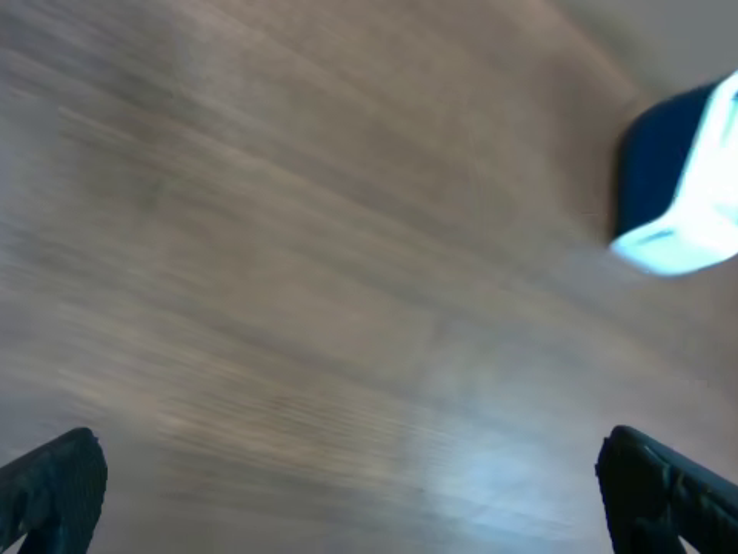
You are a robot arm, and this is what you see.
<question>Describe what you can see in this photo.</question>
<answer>A brown surface with a wood-grain look fills most of the view, with a soft patch of light reflecting off it near the bottom. A blurry object with a dark blue side and a bright, whitish face sits at the upper right, partly cut off by the edge. Two dark gripper fingertips poke in at the lower left and lower right corners.</answer>
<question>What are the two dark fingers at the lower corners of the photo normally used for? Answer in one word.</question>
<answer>Gripping</answer>
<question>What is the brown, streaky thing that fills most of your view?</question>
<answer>It is a flat surface with a wood-grain look.</answer>
<question>Work out how far point (563,305) is from the camera's viewpoint. Measure in millimetres.</question>
<answer>350 millimeters</answer>
